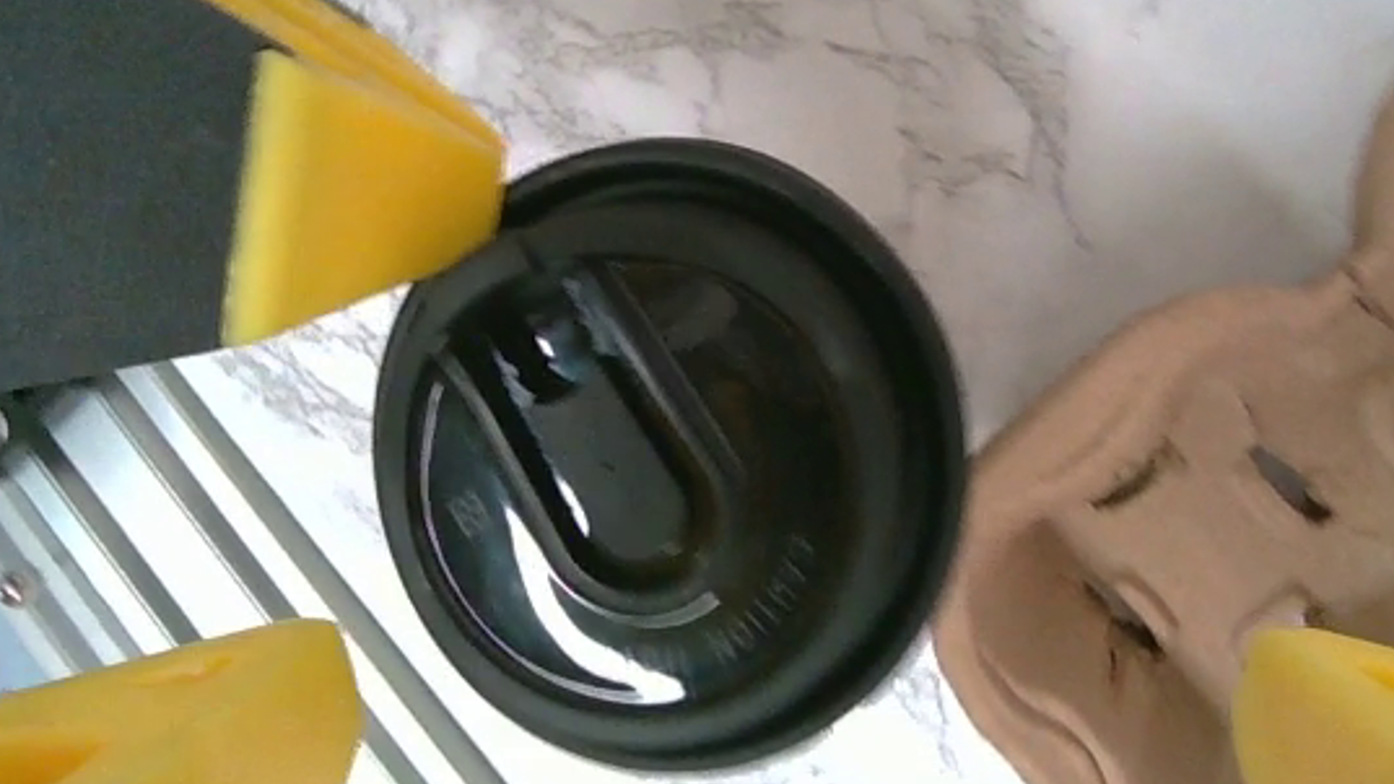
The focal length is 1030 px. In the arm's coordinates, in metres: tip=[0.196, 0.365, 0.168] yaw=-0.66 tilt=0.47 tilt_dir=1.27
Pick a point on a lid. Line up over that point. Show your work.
Lid: pixel (663, 458)
Spot straight below the gripper: (850, 564)
Error right in the image: about -0.024 m
Error up in the image: about 0.013 m
Image right, in the arm's axes = (cos(yaw), sin(yaw)) = (cos(-0.66), sin(-0.66)) = (0.790, -0.613)
Image up, in the arm's axes = (-sin(yaw), cos(yaw)) = (0.613, 0.790)
Move = error right * image right + error up * image up = -0.024 * (0.790, -0.613) + 0.013 * (0.613, 0.790) = (-0.011, 0.025) m
Goal = tip + move = (0.196, 0.365) + (-0.011, 0.025) = (0.185, 0.390) m
Distance to move = sqrt((-0.011)^2 + 0.025^2) = 0.027 m
Lined up before moving (within 0.02 m)? 0.027 >= 0.02, so no
